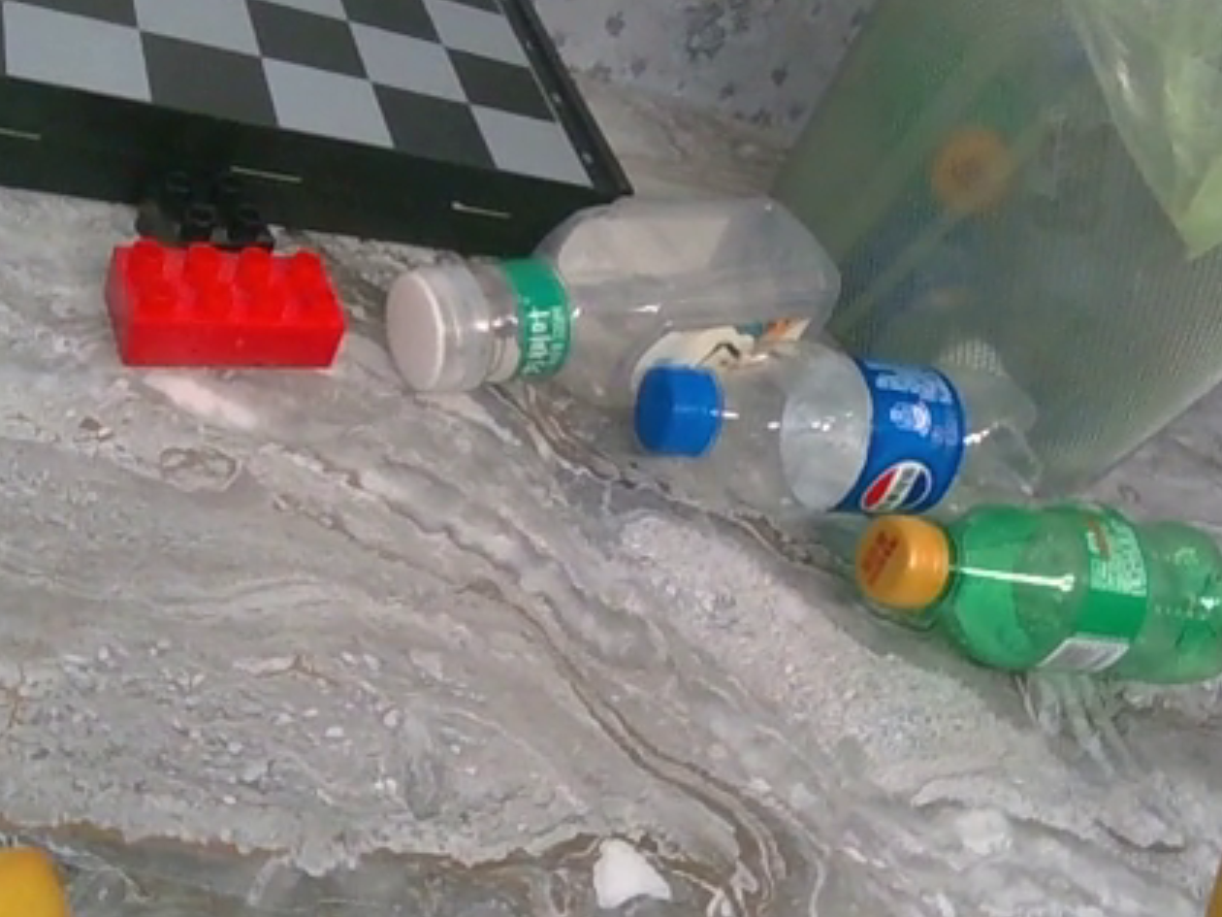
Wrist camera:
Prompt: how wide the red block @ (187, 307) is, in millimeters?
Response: Just about 36 mm.

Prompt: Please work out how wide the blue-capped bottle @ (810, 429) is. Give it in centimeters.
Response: 5.8 cm or so.

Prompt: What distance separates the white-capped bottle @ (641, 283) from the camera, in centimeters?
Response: It's roughly 38.6 cm from the lens.

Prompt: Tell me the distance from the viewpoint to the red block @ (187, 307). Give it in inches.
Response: It's 12.9 in away.

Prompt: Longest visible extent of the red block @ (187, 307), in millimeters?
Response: About 66 mm.

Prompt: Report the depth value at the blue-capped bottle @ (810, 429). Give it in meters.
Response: Estimated at 0.393 m.

